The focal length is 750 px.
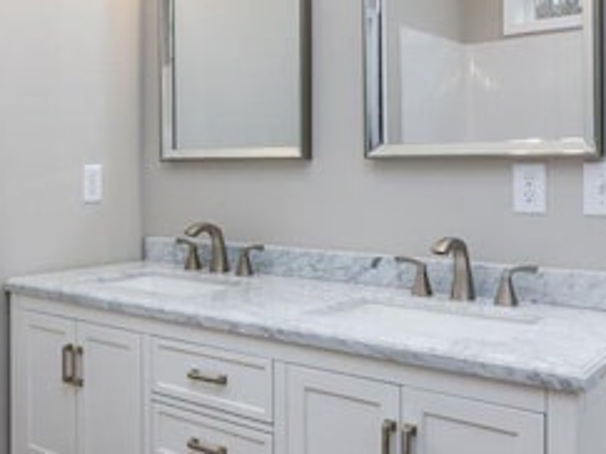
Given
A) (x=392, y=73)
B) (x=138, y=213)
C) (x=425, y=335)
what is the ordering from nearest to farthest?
(x=425, y=335), (x=392, y=73), (x=138, y=213)

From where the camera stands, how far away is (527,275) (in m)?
1.82

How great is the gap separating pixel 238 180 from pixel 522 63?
3.04ft

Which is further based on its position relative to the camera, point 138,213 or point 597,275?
point 138,213

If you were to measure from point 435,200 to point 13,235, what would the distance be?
120cm

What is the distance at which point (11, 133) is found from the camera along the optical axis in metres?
2.09

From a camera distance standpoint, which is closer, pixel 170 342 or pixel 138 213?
pixel 170 342

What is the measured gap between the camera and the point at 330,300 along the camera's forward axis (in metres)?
1.84

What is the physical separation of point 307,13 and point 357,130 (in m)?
0.38

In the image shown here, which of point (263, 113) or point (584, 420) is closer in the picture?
point (584, 420)

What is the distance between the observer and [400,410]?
4.60 feet

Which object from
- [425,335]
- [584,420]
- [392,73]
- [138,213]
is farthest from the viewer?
[138,213]

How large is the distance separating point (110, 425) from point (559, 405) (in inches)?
43.2

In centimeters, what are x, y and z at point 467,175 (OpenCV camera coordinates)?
(40, -13, 191)

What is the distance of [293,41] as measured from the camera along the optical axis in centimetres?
216

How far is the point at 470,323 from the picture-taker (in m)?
1.73

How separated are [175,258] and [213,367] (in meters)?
0.88

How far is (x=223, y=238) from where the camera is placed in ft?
7.62

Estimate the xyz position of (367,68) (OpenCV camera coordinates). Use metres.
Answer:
(0.17, -0.43, 2.00)

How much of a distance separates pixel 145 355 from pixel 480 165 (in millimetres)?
938

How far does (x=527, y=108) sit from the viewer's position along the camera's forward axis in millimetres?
1817

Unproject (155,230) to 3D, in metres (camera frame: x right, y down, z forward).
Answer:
(-0.52, 0.01, 2.54)

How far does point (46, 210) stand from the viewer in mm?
2218
